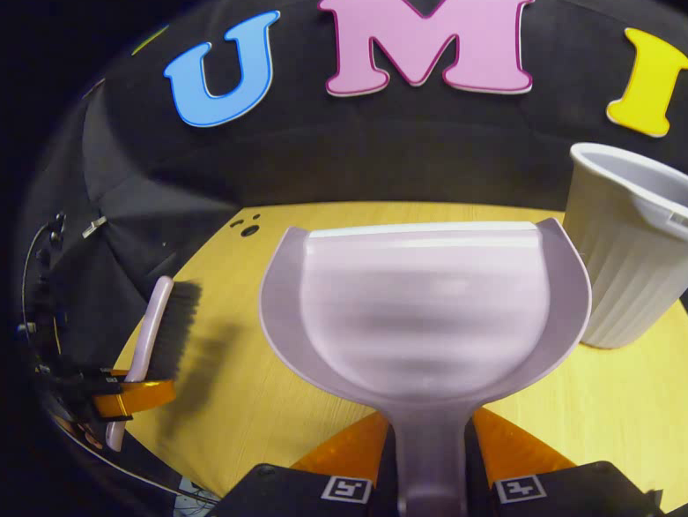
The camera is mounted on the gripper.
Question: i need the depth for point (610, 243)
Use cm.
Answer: 15.9

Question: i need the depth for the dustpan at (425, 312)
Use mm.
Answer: 160

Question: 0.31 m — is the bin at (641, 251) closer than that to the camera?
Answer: yes

